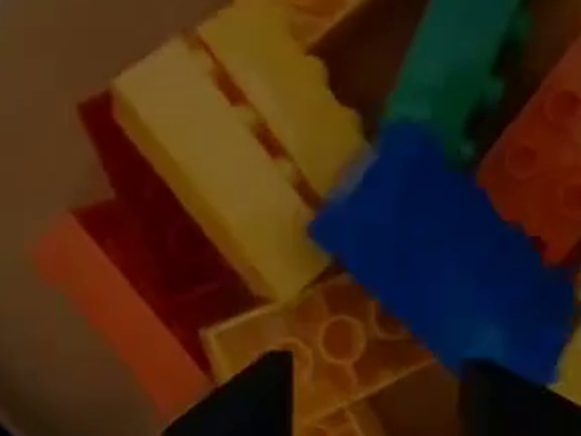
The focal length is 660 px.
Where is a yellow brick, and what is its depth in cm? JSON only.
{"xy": [190, 136], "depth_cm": 15.6}
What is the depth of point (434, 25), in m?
0.154
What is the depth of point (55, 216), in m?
0.229
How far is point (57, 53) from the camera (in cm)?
21.6
